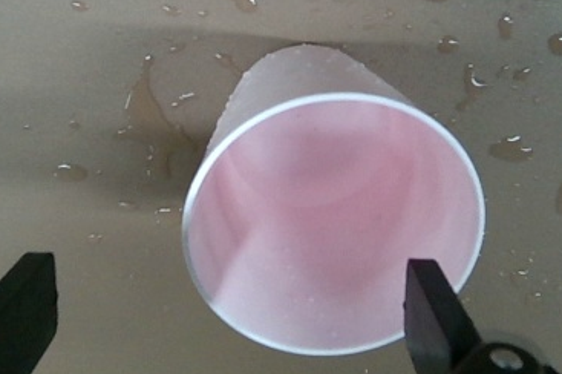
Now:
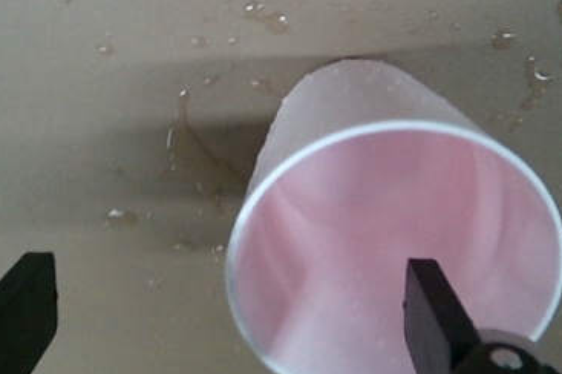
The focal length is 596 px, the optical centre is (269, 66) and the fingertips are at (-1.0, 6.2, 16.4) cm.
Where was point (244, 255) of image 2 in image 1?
[199, 204]
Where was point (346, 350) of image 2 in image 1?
[280, 303]
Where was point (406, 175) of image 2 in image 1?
[346, 158]
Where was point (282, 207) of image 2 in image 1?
[230, 173]
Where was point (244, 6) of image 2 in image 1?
out of view
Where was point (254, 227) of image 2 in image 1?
[208, 184]
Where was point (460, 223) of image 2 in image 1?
[391, 203]
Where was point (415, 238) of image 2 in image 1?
[349, 213]
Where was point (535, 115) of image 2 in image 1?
[467, 117]
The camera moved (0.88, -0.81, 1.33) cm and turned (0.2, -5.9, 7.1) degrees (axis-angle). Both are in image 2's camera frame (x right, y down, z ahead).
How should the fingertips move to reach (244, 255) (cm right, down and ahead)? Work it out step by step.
Same point in image 1: (199, 204)
Lens distortion: small
Without the rotation = (199, 204) rotated by (-0.2, 5.9, -7.1) degrees = (278, 209)
Disparity in y = 209 - 255 = -46 px
Pixels from centre = 209 - 66 = 143 px
Depth = (focal length × move down - pixels from centre × move ahead) / disparity = (596 × (-0.81) - 143 × 1.33) / (-46) = (-482.76 - 190.19) / (-46) = -672.95 / (-46) = 14.6 cm
Right of the camera = (x - centre x) × depth / focal length = (244 - 269) × 14.6 / 596 = -0.6 cm
Down from the camera = (y - centre y) × depth / focal length = (255 - 66) × 14.6 / 596 = 4.6 cm
Offset = (right, down, depth) - fingertips = (-0.6, 4.6, 14.6) - (-1.0, 6.2, 16.4) = (0.4, -1.6, -1.8) cm
Between the fingers? maybe
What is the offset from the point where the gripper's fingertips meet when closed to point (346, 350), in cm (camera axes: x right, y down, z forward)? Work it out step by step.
Same point in image 1: (280, 303)
Lens distortion: small
Without the rotation = (280, 303) rotated by (-0.2, 5.9, -7.1) degrees = (371, 301)
Disparity in y = 301 - 350 = -49 px
Pixels from centre = 301 - 66 = 235 px
Depth = (focal length × move down - pixels from centre × move ahead) / disparity = (596 × (-0.81) - 235 × 1.33) / (-49) = (-482.76 - 312.55) / (-49) = -795.31 / (-49) = 16.2 cm
Right of the camera = (x - centre x) × depth / focal length = (346 - 269) × 16.2 / 596 = 2.1 cm
Down from the camera = (y - centre y) × depth / focal length = (350 - 66) × 16.2 / 596 = 7.7 cm
Offset = (right, down, depth) - fingertips = (2.1, 7.7, 16.2) - (-1.0, 6.2, 16.4) = (3.1, 1.5, -0.2) cm
Between the fingers? maybe
